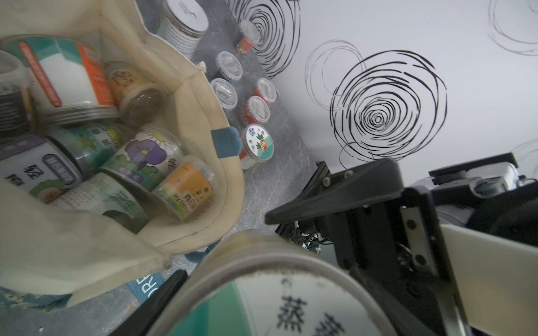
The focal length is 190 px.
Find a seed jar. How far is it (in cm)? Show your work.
Position in the image: (146, 159)
Endpoints: (125, 180), (171, 134)
Size in the image = √((171 − 125)² + (180 − 134)²) = 65 px
Real size ≈ 8.3 cm
Depth = focal length × real size / size in the image = 190 × 8.3 / 65 = 24.3 cm
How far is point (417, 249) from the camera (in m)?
0.117
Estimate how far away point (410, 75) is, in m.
0.513
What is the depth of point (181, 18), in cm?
35.3
